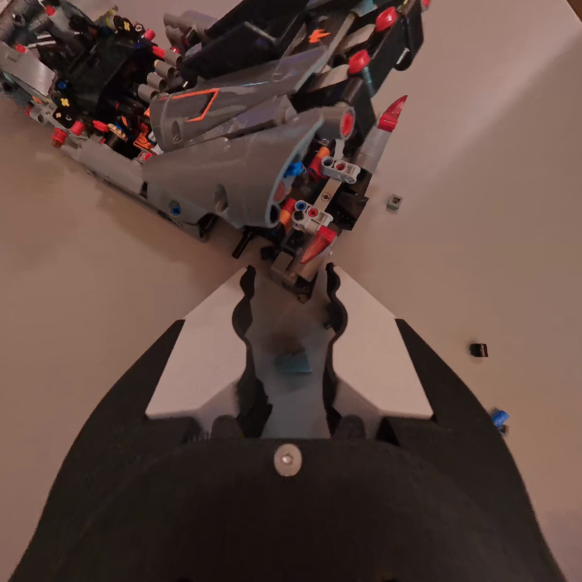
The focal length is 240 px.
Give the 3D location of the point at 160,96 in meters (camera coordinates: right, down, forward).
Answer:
(-0.060, -0.089, 0.111)

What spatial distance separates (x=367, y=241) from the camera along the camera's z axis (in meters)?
0.17

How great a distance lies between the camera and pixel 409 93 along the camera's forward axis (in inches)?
7.29

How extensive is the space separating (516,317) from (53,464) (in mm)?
312

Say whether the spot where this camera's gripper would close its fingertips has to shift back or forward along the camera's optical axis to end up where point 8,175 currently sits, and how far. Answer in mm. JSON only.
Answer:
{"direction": "forward", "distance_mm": 38}

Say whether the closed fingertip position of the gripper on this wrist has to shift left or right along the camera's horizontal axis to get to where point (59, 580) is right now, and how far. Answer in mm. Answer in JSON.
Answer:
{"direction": "left", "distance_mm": 35}

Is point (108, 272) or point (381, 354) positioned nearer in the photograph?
point (381, 354)

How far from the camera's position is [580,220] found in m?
0.16

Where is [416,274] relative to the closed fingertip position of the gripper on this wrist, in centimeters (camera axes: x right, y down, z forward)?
(8.4, 0.4, 1.2)

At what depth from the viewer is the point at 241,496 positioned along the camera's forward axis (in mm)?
44

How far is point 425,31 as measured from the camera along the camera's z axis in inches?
7.57

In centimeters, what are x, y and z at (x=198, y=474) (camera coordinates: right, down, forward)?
(-1.8, 3.5, 4.7)

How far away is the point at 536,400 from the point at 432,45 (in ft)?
0.87

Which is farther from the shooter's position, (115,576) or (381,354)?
(381,354)

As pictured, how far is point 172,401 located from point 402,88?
0.816ft

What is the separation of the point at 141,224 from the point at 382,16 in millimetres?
177

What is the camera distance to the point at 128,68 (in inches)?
6.15

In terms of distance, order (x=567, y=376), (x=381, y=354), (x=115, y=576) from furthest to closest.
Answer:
1. (x=567, y=376)
2. (x=381, y=354)
3. (x=115, y=576)

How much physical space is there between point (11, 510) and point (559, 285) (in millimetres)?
379

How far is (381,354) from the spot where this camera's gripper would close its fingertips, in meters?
0.09

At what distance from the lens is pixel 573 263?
0.526 ft

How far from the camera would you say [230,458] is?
49mm

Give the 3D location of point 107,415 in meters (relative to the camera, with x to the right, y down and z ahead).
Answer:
(-0.046, 0.031, 0.061)

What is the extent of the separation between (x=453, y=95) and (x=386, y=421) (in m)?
0.24

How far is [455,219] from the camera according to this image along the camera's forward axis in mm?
169

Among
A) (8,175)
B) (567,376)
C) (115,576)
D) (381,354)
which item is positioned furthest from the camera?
(8,175)
